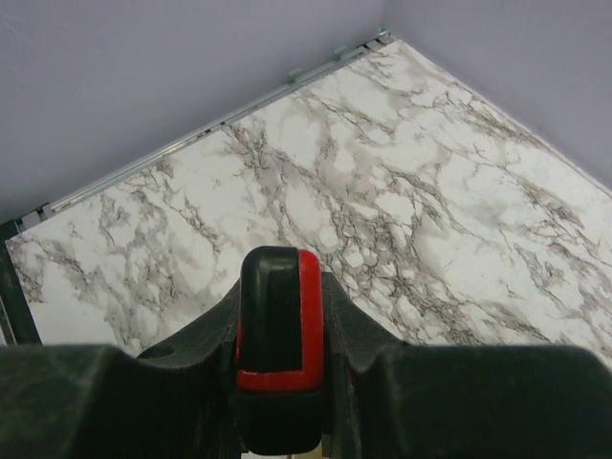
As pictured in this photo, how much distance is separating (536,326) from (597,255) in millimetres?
136

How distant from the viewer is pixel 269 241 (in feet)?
1.593

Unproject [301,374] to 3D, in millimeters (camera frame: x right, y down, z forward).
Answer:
(-2, 30, 79)

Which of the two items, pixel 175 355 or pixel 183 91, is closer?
pixel 175 355

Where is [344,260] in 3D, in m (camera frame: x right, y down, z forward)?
(0.045, 0.035, 0.471)

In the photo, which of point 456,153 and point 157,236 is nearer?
point 157,236

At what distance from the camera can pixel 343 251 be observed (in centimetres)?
47.8

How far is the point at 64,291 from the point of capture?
0.458 meters

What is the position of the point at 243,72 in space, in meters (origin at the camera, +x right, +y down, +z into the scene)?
(-0.106, -0.259, 0.604)

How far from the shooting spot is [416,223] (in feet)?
1.627

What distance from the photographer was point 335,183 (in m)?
0.528

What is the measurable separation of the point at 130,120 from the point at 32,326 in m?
0.302

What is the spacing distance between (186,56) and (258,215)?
0.250 m

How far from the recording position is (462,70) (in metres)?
0.624

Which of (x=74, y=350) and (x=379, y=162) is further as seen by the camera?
(x=379, y=162)

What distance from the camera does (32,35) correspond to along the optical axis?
403mm

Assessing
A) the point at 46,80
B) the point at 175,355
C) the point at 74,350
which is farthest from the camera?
the point at 46,80

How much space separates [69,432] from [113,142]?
0.608m

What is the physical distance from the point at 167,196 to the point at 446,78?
0.489 meters

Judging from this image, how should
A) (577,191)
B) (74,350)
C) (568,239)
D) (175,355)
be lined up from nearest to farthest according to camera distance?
(74,350)
(175,355)
(568,239)
(577,191)

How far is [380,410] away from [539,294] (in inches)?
19.55

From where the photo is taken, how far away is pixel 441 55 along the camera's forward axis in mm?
643

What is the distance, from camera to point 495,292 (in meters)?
0.449
